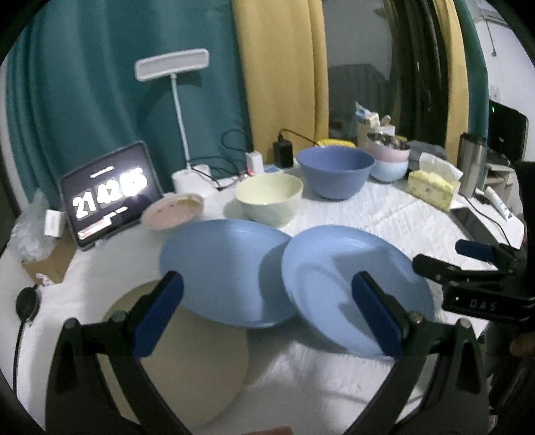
In comparison to the cream bowl at <277, 206>, how is the beige plate at <197, 363> placed relative to the camera: closer or farther? Answer: closer
Taking the tissue box at <428, 186> as the fixed target, in which direction, right or left, must the beige plate at <197, 363> travel within the frame? Answer: right
Compared with the tissue box at <428, 186>, is the cream bowl at <277, 206> further right or left in the photo? Answer: left
On screen, is the large blue plastic bowl at <335, 172> positioned down or up compared with the beige plate at <197, 363>? Answer: up
